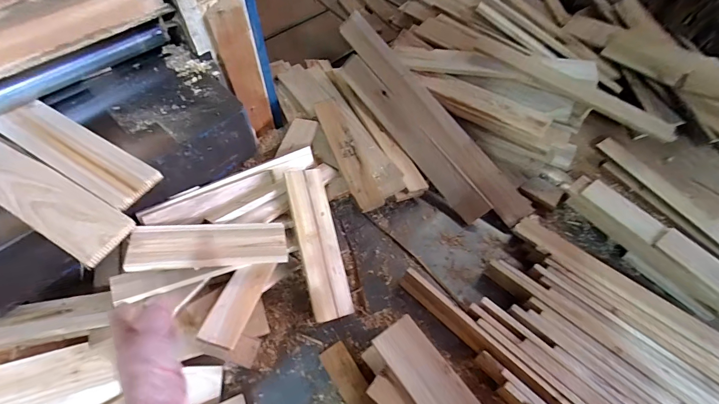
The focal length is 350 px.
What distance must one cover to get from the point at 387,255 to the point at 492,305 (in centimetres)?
22.9

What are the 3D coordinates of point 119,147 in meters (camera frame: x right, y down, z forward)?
(-0.398, -0.090, 0.571)

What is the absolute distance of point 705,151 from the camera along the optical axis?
0.830 metres

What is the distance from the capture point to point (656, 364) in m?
0.603

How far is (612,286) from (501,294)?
21.3 cm

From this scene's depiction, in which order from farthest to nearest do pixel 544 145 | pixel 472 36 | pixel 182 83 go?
pixel 472 36, pixel 544 145, pixel 182 83

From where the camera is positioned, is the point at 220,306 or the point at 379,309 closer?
the point at 220,306

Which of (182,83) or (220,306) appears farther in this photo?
(182,83)

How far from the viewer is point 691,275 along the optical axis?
0.666 m

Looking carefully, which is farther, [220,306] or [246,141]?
[246,141]

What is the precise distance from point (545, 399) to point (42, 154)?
90.3 cm

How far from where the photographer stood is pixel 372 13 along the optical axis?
213.7 cm

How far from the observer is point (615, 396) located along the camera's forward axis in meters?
0.579

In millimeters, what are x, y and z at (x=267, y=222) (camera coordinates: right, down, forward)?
(-177, 40, 664)

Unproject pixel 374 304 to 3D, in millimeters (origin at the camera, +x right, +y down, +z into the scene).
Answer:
(30, 209, 702)

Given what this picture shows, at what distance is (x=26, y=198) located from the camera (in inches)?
19.59

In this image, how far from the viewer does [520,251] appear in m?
0.751

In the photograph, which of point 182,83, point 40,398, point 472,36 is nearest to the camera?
point 40,398

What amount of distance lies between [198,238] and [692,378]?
88.1 cm

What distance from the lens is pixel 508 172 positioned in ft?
2.855

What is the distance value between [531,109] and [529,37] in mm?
301

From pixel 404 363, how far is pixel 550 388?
0.257m

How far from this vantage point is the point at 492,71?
0.849m
